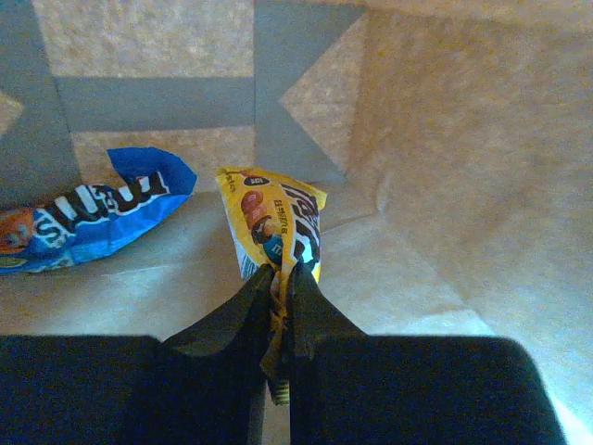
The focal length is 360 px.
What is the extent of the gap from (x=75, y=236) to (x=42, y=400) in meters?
0.199

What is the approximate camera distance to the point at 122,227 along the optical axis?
0.680 feet

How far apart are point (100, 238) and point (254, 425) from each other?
0.549 ft

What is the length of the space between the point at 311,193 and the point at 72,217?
0.134 m

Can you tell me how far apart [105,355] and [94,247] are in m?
0.198

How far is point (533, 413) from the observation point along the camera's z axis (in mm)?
29

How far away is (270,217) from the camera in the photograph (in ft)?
0.496

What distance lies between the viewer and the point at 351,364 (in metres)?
0.032

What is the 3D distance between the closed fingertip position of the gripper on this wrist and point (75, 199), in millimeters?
134

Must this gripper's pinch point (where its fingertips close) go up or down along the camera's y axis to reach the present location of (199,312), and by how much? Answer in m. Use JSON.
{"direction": "down", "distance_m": 0.028}

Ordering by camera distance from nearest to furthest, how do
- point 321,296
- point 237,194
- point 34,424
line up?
point 34,424 → point 321,296 → point 237,194

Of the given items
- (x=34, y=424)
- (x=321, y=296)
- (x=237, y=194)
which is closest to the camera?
(x=34, y=424)

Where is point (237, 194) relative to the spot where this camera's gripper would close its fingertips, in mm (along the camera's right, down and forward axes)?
(-22, -34, 22)

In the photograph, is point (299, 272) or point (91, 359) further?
point (299, 272)

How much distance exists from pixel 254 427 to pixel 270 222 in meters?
0.085

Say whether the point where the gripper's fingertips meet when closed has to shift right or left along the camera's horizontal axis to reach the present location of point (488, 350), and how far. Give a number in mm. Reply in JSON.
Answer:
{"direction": "right", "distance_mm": 24}

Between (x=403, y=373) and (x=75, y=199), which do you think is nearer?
(x=403, y=373)

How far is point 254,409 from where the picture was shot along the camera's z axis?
0.076 metres

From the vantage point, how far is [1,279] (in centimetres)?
18.9

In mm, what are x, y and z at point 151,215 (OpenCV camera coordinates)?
(-89, -7, 217)

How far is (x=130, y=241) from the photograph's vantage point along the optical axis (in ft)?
0.696

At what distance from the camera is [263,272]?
13.0 cm

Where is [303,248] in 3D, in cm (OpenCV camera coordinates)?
(0.1, 0.8, 14.1)

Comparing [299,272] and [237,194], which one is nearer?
[299,272]

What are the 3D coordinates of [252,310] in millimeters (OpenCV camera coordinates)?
(-12, 22, 95)

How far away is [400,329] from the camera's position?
225 millimetres

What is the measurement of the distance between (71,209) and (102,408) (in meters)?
0.204
